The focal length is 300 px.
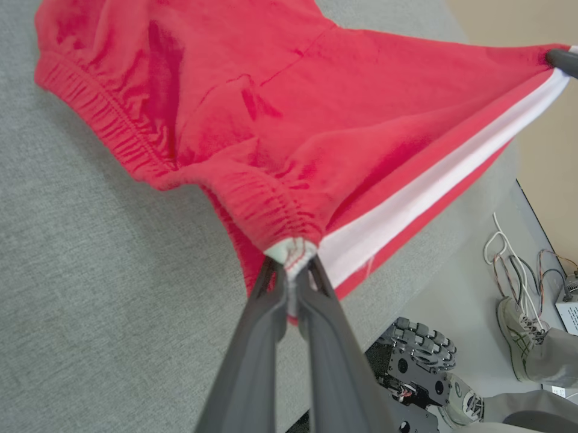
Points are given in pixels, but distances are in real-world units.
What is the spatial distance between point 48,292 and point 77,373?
41 millimetres

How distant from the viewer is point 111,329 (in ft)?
0.480

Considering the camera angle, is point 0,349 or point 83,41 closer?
point 0,349

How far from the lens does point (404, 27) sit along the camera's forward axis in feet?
1.237

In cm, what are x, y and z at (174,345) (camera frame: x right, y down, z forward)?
(-6.1, 6.9, 15.8)

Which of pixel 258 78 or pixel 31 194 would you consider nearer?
pixel 31 194

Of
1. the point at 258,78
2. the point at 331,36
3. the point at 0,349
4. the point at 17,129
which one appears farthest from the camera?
the point at 331,36

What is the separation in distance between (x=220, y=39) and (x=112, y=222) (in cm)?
14.8

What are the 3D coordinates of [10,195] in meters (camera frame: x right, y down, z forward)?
(-0.140, -0.011, 0.142)

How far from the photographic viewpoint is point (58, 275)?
0.143 metres

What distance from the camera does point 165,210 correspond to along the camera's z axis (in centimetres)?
17.2

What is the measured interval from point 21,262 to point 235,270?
0.107 meters

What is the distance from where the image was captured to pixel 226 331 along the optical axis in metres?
0.172

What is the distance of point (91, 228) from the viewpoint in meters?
0.154

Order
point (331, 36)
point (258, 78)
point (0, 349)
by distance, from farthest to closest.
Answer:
point (331, 36) > point (258, 78) > point (0, 349)

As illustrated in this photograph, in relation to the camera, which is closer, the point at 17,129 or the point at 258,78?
the point at 17,129

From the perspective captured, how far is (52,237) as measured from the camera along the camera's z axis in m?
0.145

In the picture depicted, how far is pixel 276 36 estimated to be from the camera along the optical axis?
0.234m

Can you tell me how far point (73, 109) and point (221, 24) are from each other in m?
0.123

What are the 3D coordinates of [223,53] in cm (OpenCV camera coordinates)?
(-4.6, -11.4, 20.3)

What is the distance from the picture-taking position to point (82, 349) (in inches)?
5.48

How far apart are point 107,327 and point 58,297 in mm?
27

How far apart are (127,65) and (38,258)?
11.2 centimetres
